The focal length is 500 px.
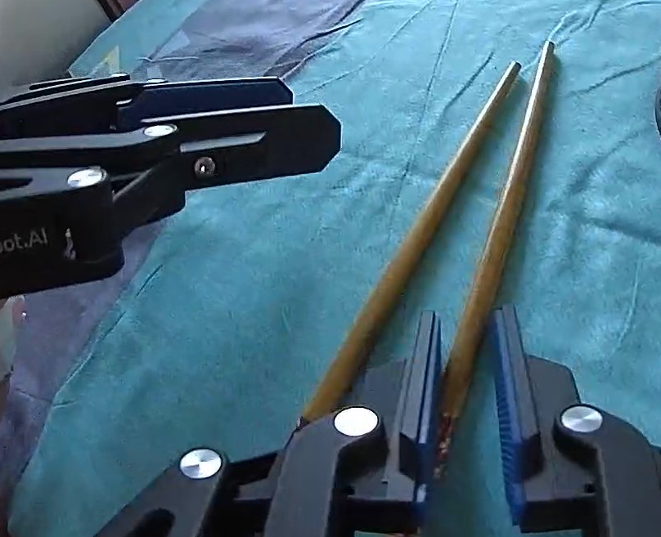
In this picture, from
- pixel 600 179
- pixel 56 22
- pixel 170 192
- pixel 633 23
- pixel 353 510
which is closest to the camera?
pixel 353 510

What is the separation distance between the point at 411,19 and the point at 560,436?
0.202 m

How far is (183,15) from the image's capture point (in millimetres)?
339

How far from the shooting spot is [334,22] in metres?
0.238

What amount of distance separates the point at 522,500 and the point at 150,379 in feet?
0.444

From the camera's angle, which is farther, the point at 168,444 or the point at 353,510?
the point at 168,444

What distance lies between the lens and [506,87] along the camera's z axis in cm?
16.3

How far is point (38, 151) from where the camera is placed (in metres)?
0.091

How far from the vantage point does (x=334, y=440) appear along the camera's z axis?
0.256 feet

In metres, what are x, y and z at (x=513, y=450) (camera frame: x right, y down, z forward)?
(0.028, 0.031, 0.075)

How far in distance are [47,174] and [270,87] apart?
96 mm

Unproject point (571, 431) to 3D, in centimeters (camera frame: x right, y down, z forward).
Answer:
(3.7, 2.8, 7.2)

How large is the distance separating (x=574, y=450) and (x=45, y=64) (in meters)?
0.578

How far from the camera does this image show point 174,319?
0.175 m

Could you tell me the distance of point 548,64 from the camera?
0.526 feet

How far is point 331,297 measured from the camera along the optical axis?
0.498 feet

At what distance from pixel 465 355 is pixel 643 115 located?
0.099 meters

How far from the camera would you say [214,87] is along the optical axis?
0.155 meters

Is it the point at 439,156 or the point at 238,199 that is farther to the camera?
the point at 238,199

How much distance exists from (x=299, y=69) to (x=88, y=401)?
0.172m

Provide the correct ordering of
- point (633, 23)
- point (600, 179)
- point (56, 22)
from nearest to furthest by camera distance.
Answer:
point (600, 179)
point (633, 23)
point (56, 22)

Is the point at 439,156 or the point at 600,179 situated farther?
the point at 439,156

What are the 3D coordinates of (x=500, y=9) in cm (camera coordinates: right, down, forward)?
(7.1, -11.6, 19.3)
